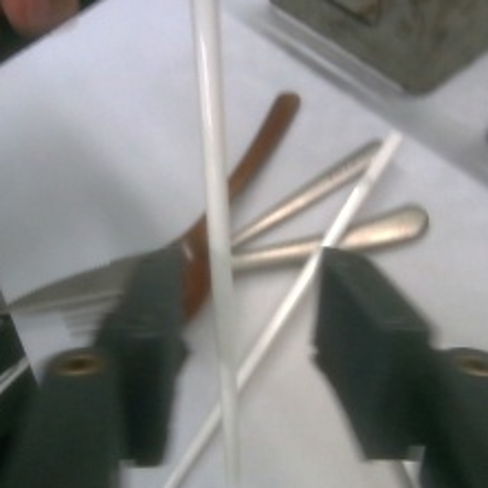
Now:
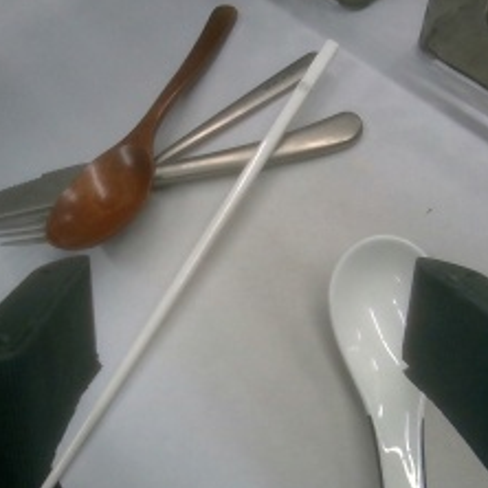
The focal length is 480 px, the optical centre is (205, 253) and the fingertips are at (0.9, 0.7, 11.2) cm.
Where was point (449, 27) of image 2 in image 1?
out of view
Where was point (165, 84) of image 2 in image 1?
[228, 173]
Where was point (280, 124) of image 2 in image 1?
[343, 217]
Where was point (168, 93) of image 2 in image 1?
[230, 181]
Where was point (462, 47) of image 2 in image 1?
out of view
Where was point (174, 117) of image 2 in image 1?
[236, 205]
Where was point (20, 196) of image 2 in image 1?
[89, 281]
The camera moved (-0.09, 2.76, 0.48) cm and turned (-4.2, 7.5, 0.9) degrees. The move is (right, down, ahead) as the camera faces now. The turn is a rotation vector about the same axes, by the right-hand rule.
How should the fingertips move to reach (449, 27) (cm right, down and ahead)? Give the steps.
Match in image 1: out of view, so can't triangulate
Depth ≈ 22.4 cm
Right of the camera ≈ 11.5 cm
Down from the camera ≈ -10.7 cm
From the fingertips = (right, down, depth) - fingertips = (11.5, -10.7, 22.4) - (0.9, 0.7, 11.2) = (10.6, -11.4, 11.2) cm
If I closed now, would that point be between the fingertips? no
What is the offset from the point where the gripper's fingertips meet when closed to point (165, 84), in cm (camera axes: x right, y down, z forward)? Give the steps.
Match in image 1: (228, 173)
Lens distortion: small
Without the rotation = (228, 173) rotated by (4.2, -7.5, -0.9) degrees = (163, 136)
Disparity in y = 136 - 84 = 52 px
Pixels from centre = 136 - 253 = -117 px
Depth = (focal length × move down - pixels from centre × move ahead) / disparity = (480 × 2.76 - (-117) × 0.48) / 52 = (1324.8 - (-56.16)) / 52 = 1380.96 / 52 = 26.6 cm
Right of the camera = (x - centre x) × depth / focal length = (165 - 205) × 26.6 / 480 = -2.2 cm
Down from the camera = (y - centre y) × depth / focal length = (84 - 253) × 26.6 / 480 = -9.4 cm
From the fingertips = (right, down, depth) - fingertips = (-2.2, -9.4, 26.6) - (0.9, 0.7, 11.2) = (-3.1, -10.1, 15.4) cm
If I closed now, would that point be between the fingertips? no
